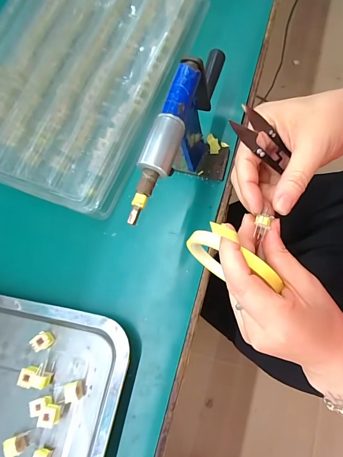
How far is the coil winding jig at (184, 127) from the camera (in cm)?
29.8
